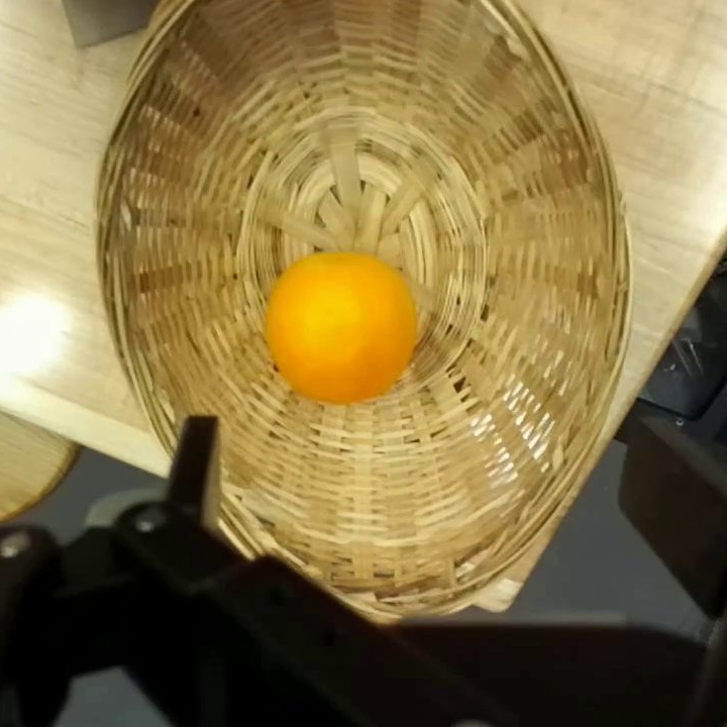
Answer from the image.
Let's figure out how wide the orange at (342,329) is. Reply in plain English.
It's about 2.2 inches across.
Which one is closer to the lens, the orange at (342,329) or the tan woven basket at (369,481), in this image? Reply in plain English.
Closer: the orange
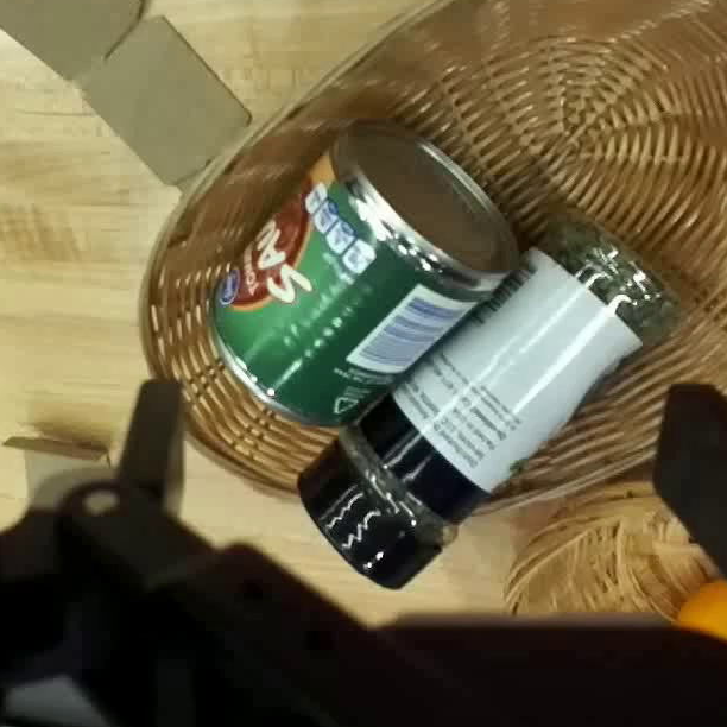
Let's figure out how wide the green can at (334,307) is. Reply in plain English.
It's about 2.4 inches across.
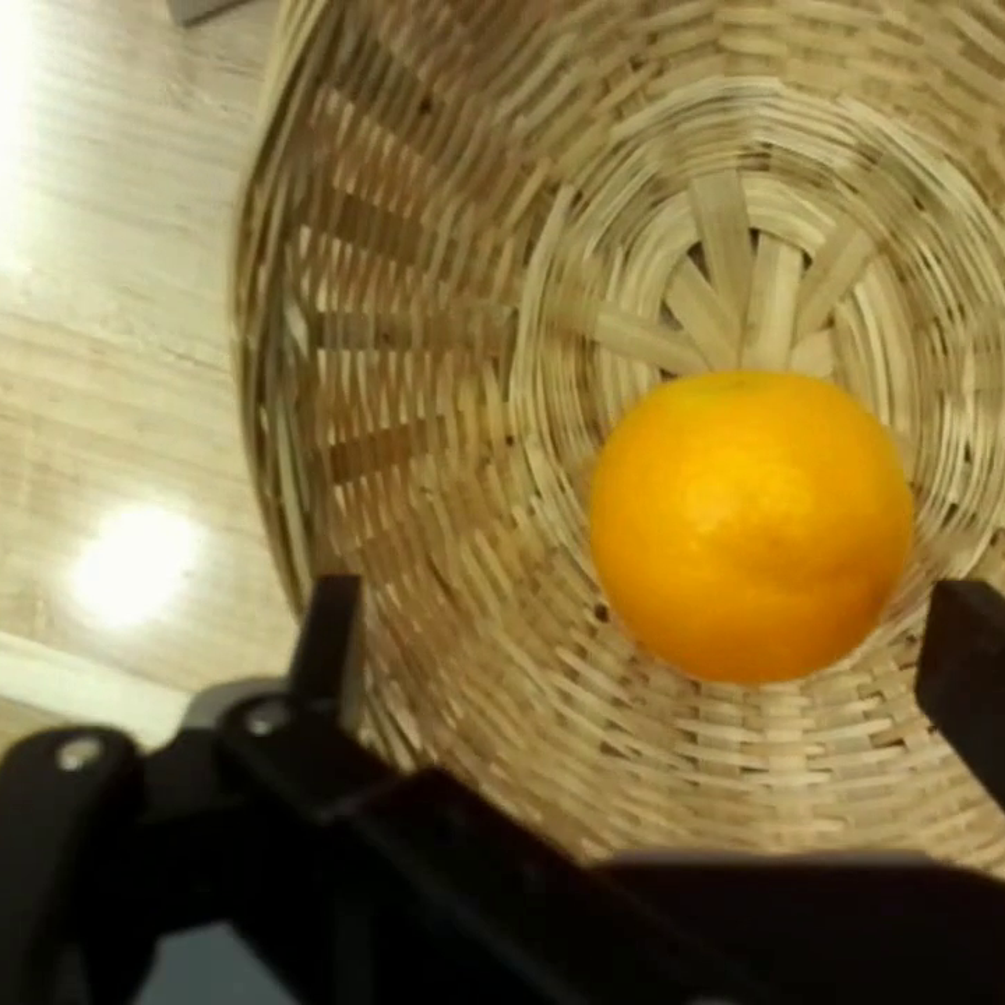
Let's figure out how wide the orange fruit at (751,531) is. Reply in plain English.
It's about 2.1 inches across.
